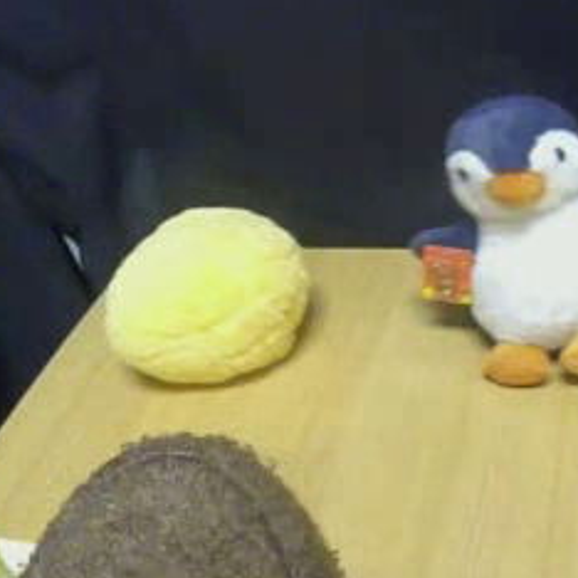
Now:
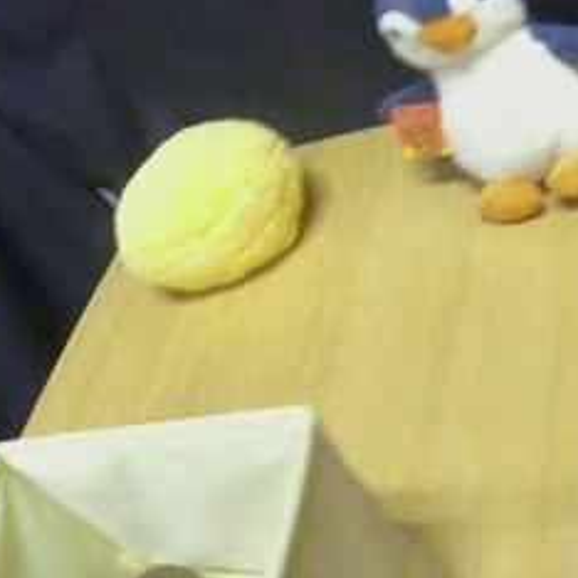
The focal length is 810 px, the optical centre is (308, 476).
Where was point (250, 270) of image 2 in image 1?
[237, 375]
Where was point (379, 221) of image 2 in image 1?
[377, 352]
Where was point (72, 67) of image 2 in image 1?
[80, 105]
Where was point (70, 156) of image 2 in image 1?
[47, 195]
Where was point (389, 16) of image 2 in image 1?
[461, 154]
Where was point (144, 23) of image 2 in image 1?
[172, 80]
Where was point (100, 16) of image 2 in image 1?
[129, 60]
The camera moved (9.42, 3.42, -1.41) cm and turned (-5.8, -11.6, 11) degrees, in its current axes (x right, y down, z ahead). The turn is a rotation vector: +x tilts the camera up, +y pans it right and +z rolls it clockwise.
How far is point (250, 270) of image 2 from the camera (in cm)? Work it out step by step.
Match in image 1: (237, 375)
Lens distortion: too large to triangulate
Depth ~ 64.5 cm
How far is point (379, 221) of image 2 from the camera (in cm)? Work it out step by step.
Match in image 1: (377, 352)
Lens distortion: too large to triangulate
Depth ~ 61.9 cm
